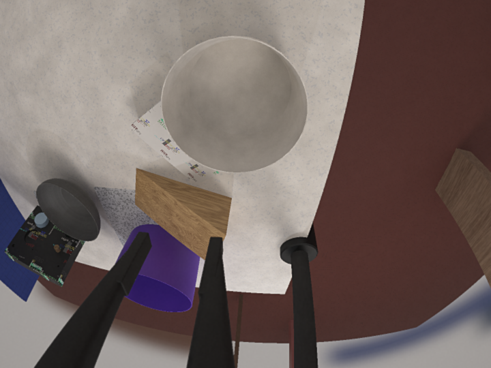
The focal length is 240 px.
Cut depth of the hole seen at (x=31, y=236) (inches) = 0.3
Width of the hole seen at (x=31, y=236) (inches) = 2.0
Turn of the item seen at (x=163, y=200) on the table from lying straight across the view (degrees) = 19
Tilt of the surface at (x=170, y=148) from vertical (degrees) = 77
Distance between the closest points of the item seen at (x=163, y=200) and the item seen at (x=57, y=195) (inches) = 3.6
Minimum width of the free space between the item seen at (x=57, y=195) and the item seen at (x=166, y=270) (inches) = 2.6
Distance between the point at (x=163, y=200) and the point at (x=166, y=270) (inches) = 5.8
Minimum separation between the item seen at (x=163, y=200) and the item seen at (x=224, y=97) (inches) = 4.7
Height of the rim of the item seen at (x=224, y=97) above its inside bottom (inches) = 3.5
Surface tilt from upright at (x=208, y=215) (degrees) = 0
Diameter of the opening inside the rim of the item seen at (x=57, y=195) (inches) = 7.3
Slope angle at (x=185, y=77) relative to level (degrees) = 82
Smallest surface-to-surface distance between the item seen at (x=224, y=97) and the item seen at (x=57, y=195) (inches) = 11.5
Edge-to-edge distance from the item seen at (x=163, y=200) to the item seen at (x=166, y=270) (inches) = 1.6
